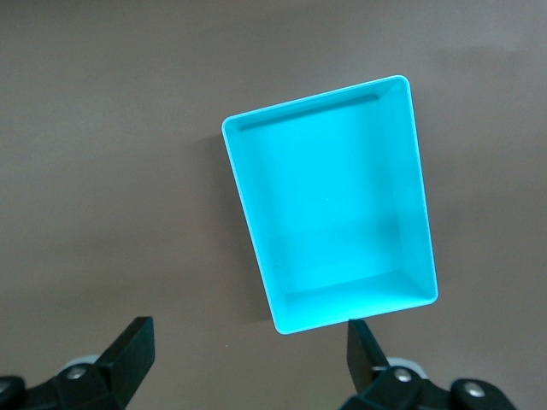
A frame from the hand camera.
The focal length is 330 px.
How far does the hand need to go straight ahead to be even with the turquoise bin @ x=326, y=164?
For the fingertips to be even with the turquoise bin @ x=326, y=164, the arm must advance 37.7 centimetres.
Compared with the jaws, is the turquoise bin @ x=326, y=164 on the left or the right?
Measured against the claw, the turquoise bin @ x=326, y=164 lies right.
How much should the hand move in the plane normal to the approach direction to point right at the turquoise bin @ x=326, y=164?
To line the gripper up with the turquoise bin @ x=326, y=164 in its own frame, it should move 9.5 centimetres to the right and 8.4 centimetres up.
